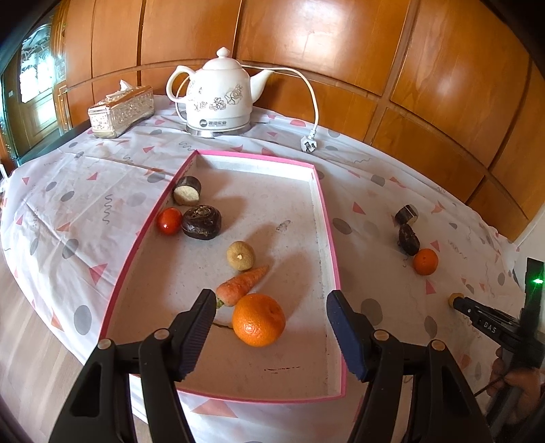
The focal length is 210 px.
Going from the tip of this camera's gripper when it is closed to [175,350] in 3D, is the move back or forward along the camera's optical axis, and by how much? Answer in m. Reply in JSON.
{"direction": "back", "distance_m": 0.068}

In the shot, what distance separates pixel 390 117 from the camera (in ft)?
1.254

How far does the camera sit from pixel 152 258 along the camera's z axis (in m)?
0.187

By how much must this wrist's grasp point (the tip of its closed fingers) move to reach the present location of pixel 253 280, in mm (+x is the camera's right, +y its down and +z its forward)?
(-14, 3, 50)

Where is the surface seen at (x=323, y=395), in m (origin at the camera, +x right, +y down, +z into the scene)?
(0.043, 0.130, 0.133)

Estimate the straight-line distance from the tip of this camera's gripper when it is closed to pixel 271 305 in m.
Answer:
0.025

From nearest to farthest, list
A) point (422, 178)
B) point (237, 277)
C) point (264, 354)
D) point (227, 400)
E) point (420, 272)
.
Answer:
point (227, 400), point (264, 354), point (237, 277), point (420, 272), point (422, 178)

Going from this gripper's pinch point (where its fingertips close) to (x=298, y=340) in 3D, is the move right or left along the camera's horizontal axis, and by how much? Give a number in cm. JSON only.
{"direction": "right", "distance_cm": 2.4}

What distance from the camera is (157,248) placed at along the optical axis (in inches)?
7.68

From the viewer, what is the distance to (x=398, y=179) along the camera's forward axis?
0.417 metres

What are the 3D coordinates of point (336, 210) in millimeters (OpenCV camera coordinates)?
(95, -39, 289)

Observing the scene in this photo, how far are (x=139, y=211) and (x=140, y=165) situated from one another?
126 millimetres

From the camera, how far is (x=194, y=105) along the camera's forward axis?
0.342 m

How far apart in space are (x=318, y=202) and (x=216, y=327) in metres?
0.189

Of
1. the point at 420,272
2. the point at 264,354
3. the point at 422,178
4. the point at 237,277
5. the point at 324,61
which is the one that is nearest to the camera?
the point at 264,354

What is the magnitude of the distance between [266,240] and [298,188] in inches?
4.52

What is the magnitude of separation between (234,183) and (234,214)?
0.205 feet

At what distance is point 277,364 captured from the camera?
14.6 centimetres

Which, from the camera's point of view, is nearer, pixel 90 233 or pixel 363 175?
pixel 90 233

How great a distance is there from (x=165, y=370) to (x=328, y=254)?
7.02 inches

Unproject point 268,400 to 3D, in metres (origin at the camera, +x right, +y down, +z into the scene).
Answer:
(-0.002, 0.107, 0.107)

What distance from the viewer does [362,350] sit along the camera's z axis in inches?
2.67

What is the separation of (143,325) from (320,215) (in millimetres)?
222

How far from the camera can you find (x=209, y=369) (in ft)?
0.443

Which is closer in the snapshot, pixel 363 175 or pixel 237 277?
pixel 237 277

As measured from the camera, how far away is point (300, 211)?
26.9 centimetres
